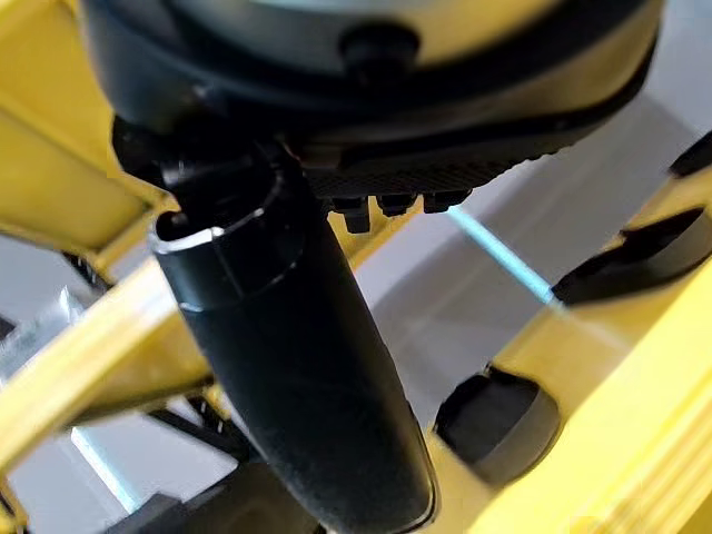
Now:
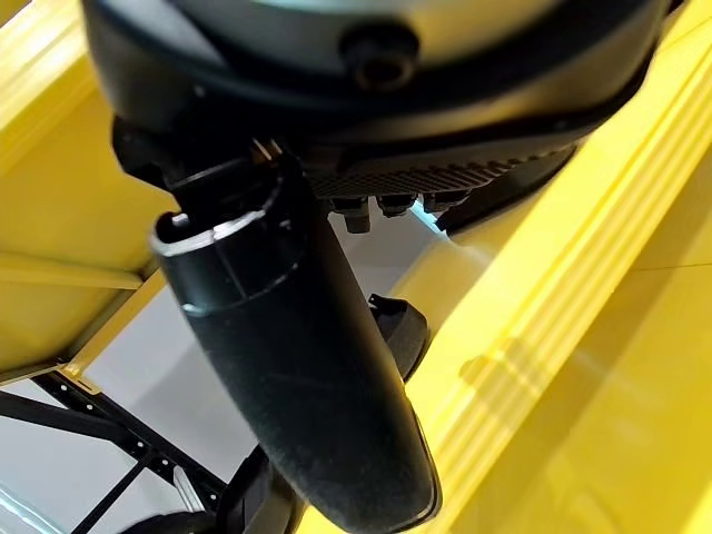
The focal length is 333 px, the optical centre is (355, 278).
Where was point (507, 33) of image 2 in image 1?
on the gripper
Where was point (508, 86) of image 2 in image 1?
on the gripper
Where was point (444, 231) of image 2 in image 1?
[560, 305]
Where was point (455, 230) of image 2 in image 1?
[575, 307]
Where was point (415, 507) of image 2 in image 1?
on the gripper
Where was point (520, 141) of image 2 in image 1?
on the gripper
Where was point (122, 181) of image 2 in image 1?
hidden
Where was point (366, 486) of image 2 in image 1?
on the gripper
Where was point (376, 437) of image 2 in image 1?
on the gripper
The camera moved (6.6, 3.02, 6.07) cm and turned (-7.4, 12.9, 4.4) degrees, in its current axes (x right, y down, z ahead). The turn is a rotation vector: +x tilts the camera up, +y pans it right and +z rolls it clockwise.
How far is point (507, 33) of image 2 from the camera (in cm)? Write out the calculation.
Same point in image 1: it moves with the camera, so can't triangulate
Depth by eye ≈ 4.1 cm
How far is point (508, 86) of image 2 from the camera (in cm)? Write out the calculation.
Same point in image 1: it moves with the camera, so can't triangulate
Depth by eye ≈ 4.6 cm
